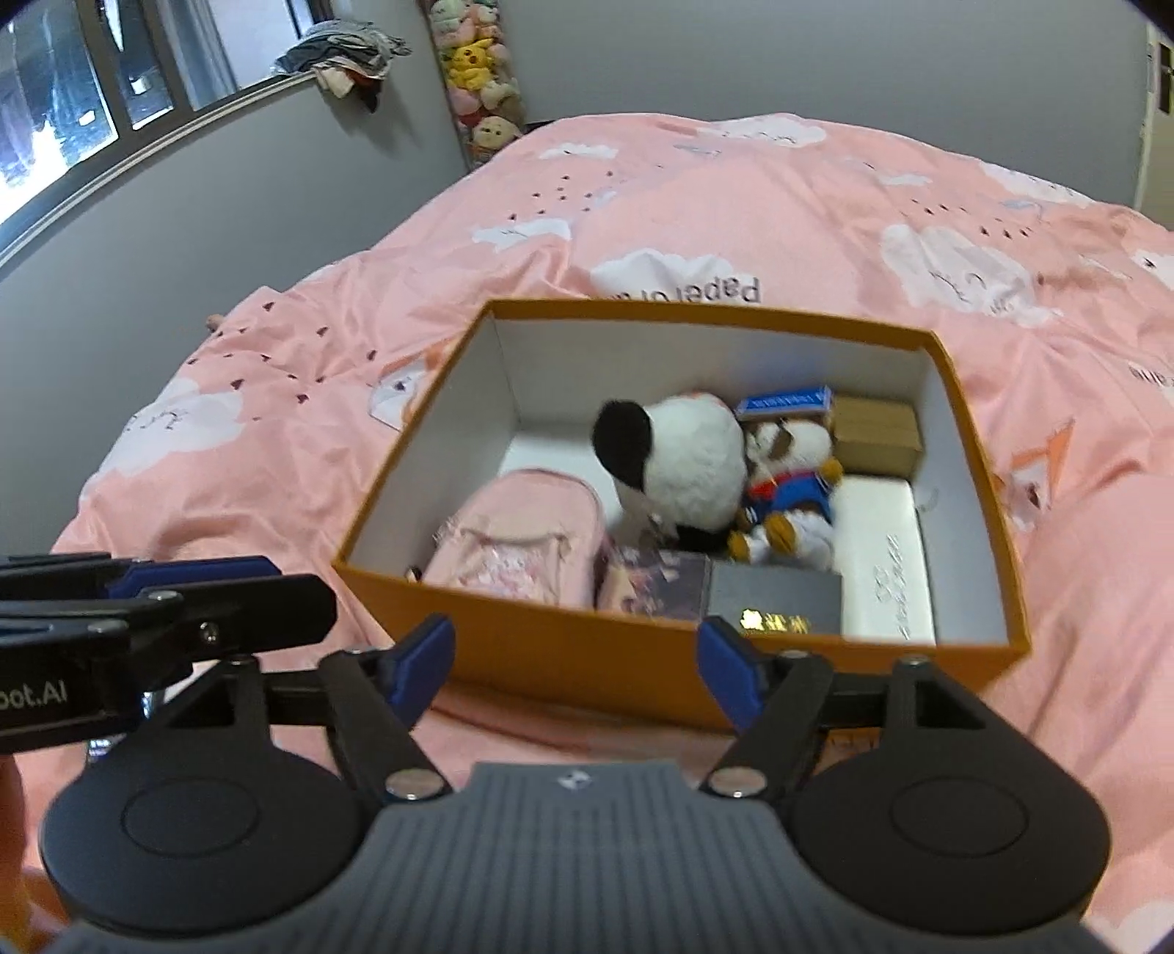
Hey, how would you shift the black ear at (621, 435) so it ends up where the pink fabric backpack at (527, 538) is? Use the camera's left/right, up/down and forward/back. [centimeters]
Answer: left by 5.0 cm, then down by 5.5 cm, then back by 0.8 cm
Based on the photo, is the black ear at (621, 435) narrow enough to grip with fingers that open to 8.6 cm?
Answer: yes
